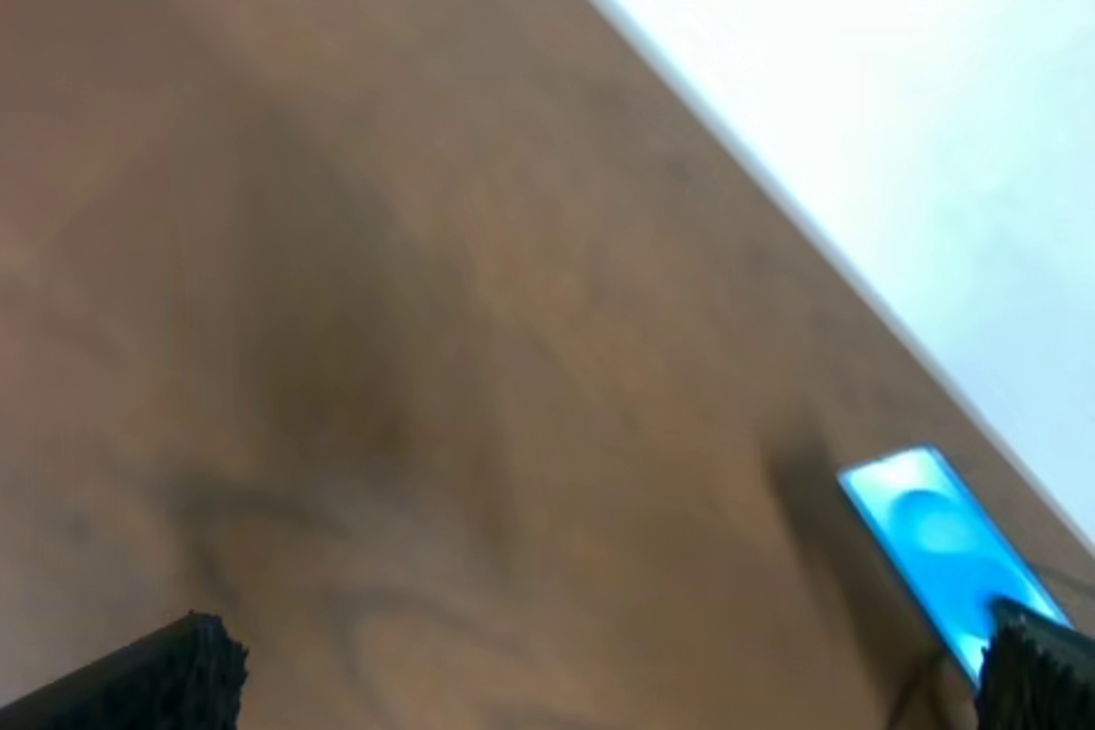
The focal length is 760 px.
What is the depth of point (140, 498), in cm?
34.9
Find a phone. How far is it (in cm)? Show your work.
Location: (961, 566)
Edge pixels: (904, 583), (993, 523)
Span in the image = sqrt((993 - 904)^2 + (583 - 523)^2) = 107 px
Actual span: about 6.3 cm
Depth = focal length * actual span / span in the image = 760 * 6.3 / 107 = 44.7 cm
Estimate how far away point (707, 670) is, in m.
0.52
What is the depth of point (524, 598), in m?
0.45
